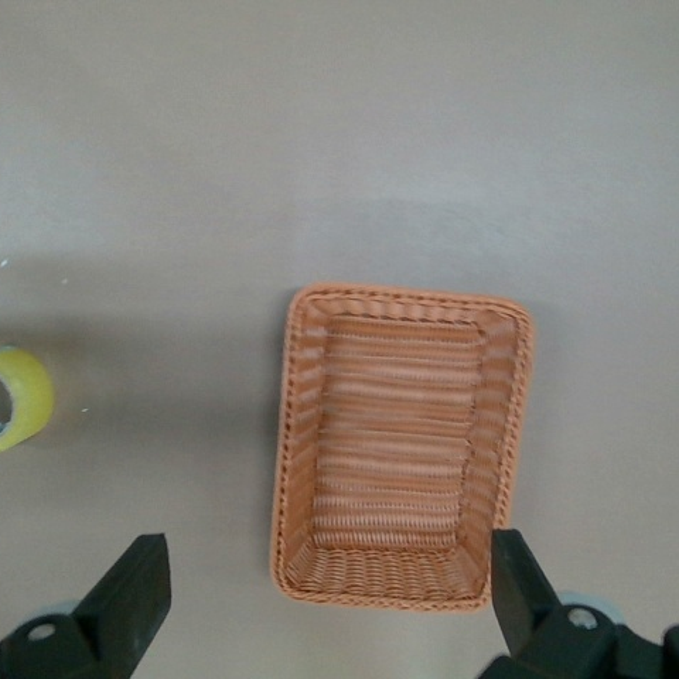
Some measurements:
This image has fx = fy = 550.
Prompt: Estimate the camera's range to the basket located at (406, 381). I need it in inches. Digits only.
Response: 23.6

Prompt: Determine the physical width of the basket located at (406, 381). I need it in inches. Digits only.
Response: 9.5

